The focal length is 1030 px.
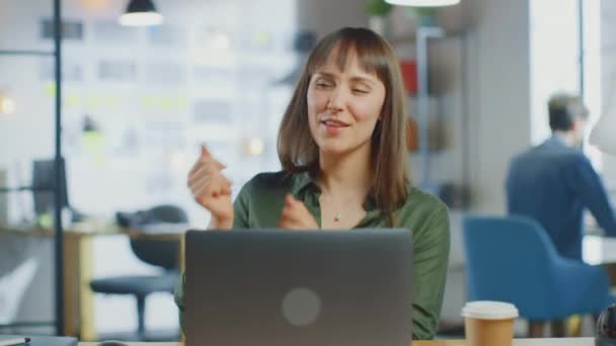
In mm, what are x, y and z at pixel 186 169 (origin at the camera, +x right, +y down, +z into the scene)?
(-871, -25, 7387)

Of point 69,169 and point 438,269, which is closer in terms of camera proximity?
point 438,269

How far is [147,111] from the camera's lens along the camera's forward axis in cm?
723

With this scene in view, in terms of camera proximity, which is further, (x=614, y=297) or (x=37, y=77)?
(x=37, y=77)

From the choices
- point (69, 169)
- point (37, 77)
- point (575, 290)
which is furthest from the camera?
point (69, 169)

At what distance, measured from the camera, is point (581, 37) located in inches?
237

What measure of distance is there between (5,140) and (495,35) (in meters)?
3.22

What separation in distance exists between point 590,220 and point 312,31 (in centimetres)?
294

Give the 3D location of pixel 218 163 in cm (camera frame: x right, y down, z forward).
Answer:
(-17, -2, 189)

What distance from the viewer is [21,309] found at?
217 inches

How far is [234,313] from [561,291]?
342cm

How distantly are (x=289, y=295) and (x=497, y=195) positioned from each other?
5.45 meters

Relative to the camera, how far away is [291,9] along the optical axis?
25.0 feet

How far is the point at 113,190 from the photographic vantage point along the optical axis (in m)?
7.17

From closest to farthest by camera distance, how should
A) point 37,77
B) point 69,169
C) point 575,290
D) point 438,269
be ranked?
point 438,269 → point 575,290 → point 37,77 → point 69,169

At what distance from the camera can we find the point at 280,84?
7.41 m

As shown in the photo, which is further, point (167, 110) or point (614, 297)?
point (167, 110)

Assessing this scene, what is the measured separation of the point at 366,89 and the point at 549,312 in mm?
2815

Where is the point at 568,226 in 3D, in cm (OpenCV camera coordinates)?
(127, 26, 500)

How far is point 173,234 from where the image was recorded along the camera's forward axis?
615 cm

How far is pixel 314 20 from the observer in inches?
304

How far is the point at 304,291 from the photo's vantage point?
1535 mm

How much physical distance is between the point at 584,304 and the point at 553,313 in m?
0.18
